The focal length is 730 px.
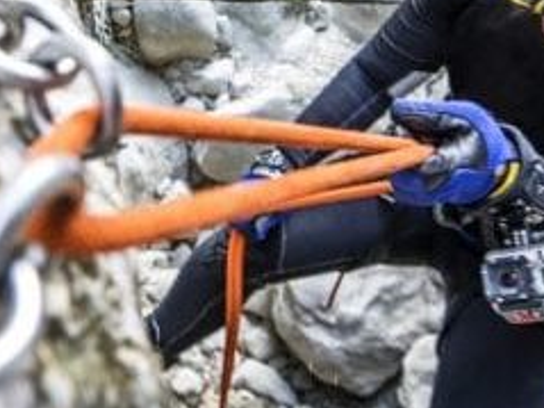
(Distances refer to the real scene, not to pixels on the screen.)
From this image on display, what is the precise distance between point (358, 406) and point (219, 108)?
1721 millimetres

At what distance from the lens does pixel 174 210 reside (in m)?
0.63

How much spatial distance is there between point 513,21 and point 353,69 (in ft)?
1.49

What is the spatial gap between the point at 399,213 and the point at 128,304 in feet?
4.74

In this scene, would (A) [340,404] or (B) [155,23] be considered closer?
(A) [340,404]

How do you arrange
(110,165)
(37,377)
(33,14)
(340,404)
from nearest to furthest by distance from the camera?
1. (37,377)
2. (33,14)
3. (110,165)
4. (340,404)

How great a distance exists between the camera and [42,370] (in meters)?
0.51

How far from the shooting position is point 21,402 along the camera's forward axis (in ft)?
1.56

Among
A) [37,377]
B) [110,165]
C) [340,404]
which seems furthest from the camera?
[340,404]

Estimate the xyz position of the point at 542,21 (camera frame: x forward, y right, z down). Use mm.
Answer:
(2046, 709, -483)

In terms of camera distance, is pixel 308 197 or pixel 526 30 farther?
pixel 526 30

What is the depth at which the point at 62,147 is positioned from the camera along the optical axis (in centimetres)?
54

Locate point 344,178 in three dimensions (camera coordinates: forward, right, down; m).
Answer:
(1.03, 0.10, -0.03)

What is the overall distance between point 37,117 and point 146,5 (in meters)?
3.32

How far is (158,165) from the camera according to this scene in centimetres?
350

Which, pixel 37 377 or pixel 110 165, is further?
pixel 110 165

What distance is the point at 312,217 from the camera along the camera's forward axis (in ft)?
6.66

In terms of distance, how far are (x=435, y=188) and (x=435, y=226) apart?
68cm

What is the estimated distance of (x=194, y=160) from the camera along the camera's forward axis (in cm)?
360

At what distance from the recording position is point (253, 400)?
2777 mm

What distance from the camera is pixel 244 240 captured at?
1.97 m

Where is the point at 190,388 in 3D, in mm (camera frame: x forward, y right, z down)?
(2697, -311, 690)

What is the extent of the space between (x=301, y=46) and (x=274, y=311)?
1.92 m
